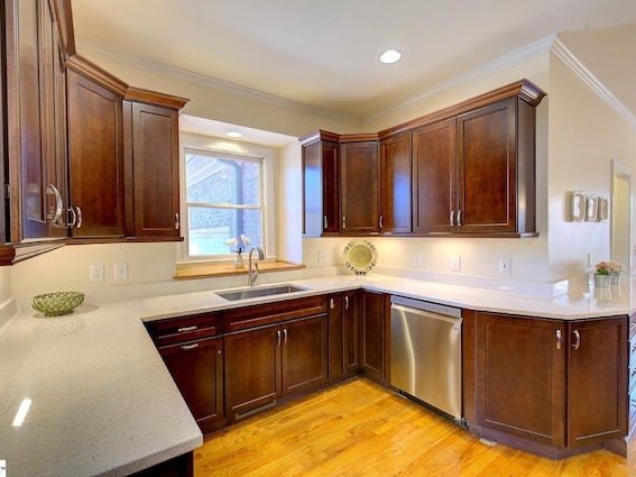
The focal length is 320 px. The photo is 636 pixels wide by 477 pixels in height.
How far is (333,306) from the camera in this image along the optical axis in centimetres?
281

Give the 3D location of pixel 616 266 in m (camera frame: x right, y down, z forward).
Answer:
(2.43, 0.23, 2.65)

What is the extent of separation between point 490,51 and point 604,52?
0.88 meters

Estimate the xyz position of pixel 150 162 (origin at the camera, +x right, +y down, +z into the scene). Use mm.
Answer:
(-1157, -527, 2189)

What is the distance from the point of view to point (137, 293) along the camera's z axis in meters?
2.42

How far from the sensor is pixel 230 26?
2.08 metres

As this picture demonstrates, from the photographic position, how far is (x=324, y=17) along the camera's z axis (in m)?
2.01

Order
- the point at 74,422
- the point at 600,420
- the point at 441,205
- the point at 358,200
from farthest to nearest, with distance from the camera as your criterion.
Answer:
1. the point at 358,200
2. the point at 441,205
3. the point at 600,420
4. the point at 74,422

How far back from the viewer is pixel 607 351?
6.40 ft

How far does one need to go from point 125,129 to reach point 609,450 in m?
3.69

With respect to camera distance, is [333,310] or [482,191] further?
[333,310]

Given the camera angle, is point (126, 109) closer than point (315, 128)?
Yes

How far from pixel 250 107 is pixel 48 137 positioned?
2185 millimetres

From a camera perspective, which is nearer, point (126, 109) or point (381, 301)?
point (126, 109)

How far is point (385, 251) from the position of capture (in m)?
3.58

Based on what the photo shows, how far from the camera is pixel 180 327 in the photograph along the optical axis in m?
2.05

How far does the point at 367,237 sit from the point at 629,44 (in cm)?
249

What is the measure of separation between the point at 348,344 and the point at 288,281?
817 millimetres

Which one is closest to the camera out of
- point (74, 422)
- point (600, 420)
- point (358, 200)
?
point (74, 422)

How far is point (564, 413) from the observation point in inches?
75.0

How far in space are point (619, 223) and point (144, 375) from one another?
5.20 metres

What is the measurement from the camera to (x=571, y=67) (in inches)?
102

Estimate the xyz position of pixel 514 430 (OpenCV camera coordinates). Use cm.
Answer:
(123, 121, 204)
